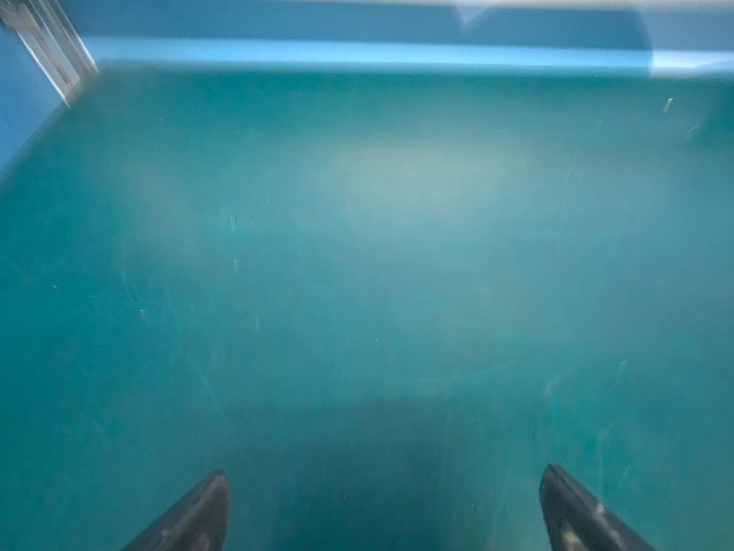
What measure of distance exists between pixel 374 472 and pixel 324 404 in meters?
0.035

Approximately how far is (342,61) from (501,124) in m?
0.181

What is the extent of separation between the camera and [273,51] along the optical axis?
0.353m

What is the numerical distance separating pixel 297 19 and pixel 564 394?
0.399 m

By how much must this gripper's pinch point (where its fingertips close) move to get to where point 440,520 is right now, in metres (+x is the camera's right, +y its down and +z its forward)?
(0.024, 0.032, 0.025)

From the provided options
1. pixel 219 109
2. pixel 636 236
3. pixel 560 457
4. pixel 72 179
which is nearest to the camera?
pixel 560 457

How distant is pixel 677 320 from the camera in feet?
0.534

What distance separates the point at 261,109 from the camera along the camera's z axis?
11.47 inches

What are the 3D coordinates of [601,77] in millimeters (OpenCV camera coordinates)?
(249, -195, 329)

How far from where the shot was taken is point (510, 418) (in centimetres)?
13.5

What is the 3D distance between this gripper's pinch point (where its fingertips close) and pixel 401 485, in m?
0.041

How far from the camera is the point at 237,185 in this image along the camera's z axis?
0.759ft

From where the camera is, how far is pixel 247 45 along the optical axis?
0.353m

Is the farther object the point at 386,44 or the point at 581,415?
the point at 386,44

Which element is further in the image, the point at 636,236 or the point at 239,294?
the point at 636,236

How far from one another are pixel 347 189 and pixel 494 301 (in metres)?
0.126

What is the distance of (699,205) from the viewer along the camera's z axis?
216 mm

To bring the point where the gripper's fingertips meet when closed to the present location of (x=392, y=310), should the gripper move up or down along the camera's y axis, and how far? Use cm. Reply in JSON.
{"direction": "up", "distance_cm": 3.9}

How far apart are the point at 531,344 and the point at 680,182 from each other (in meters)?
0.200

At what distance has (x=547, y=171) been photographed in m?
0.239

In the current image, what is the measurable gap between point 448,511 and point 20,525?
0.543 feet

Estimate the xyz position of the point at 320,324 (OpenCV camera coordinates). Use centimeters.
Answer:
(-2.4, 2.5, 16.6)

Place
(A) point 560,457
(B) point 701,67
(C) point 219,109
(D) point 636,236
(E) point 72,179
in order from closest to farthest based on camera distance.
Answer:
1. (A) point 560,457
2. (D) point 636,236
3. (E) point 72,179
4. (C) point 219,109
5. (B) point 701,67

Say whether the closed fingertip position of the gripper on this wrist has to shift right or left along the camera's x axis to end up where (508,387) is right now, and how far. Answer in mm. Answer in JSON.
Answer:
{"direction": "right", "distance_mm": 65}

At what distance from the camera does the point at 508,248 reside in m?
0.195

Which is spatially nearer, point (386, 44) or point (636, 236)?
point (636, 236)

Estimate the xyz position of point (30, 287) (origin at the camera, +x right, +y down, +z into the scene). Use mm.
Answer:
(-187, 7, 183)
